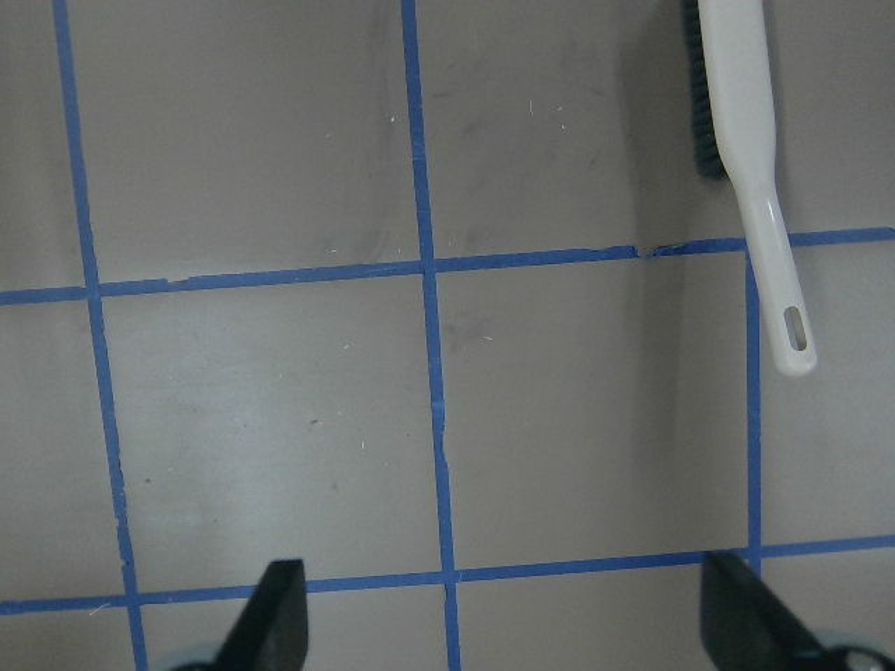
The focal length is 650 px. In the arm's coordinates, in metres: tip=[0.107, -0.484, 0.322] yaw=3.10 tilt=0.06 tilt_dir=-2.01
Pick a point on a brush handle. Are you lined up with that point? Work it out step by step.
Brush handle: pixel (734, 42)
Spot straight below the gripper: (460, 394)
Error right in the picture ≈ 0.178 m
Error up in the picture ≈ 0.228 m
Picture right, in the arm's axes = (cos(yaw), sin(yaw)) = (cos(3.10), sin(3.10)) = (-0.999, 0.042)
Picture up, in the arm's axes = (-sin(yaw), cos(yaw)) = (-0.042, -0.999)
Move = error right × picture right + error up × picture up = 0.178 × (-0.999, 0.042) + 0.228 × (-0.042, -0.999) = (-0.187, -0.220) m
Goal = tip + move = (0.107, -0.484) + (-0.187, -0.220) = (-0.080, -0.704) m
Distance to move = √((-0.187)² + (-0.220)²) = 0.289 m
Lined up (within 0.02 m)? 0.289 ≥ 0.02, so no
